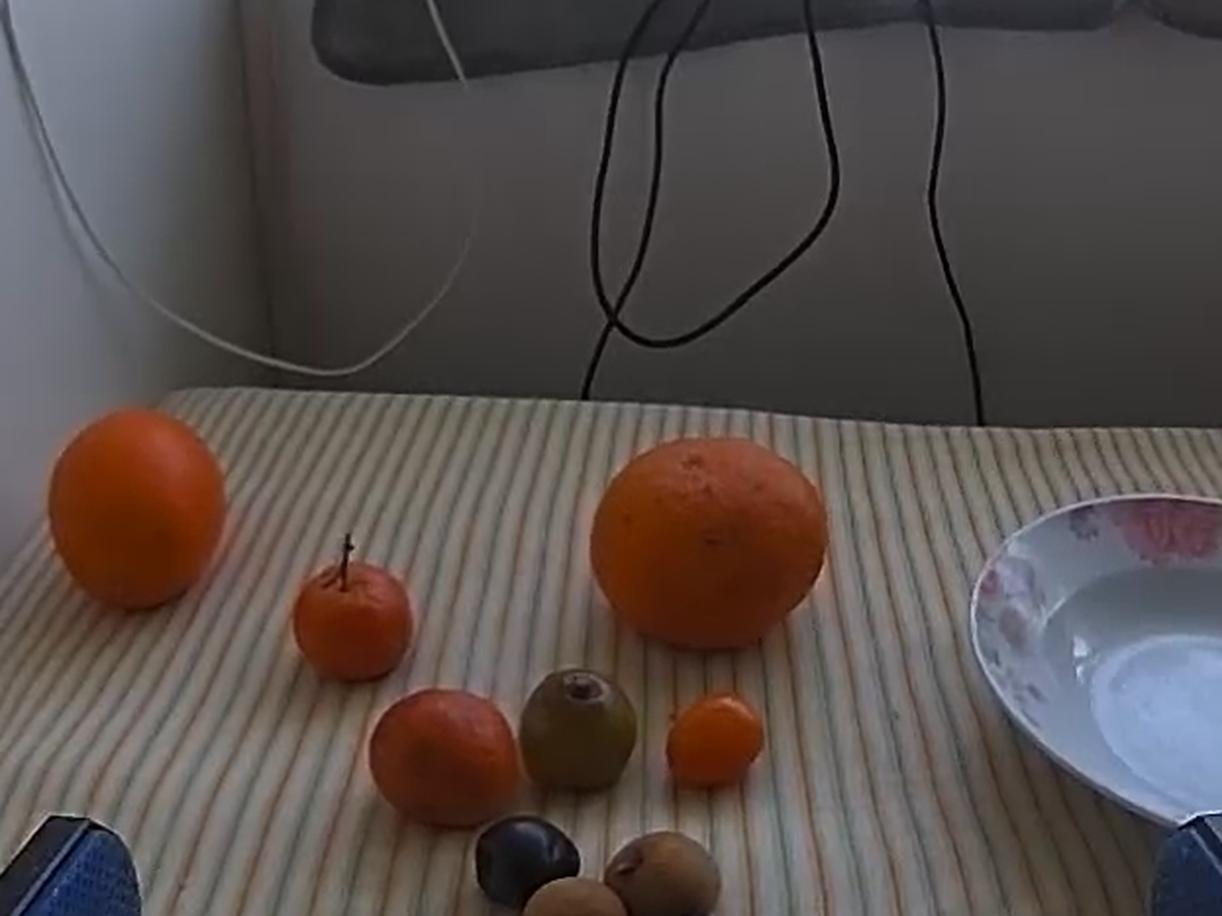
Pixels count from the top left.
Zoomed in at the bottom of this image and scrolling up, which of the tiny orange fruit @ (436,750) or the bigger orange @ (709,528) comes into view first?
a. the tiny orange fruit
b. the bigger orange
a. the tiny orange fruit
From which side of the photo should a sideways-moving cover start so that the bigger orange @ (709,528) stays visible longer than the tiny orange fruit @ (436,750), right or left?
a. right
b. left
b. left
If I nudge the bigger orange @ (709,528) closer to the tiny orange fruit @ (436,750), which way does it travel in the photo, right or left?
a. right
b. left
b. left
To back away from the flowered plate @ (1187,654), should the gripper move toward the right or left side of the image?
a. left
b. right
a. left
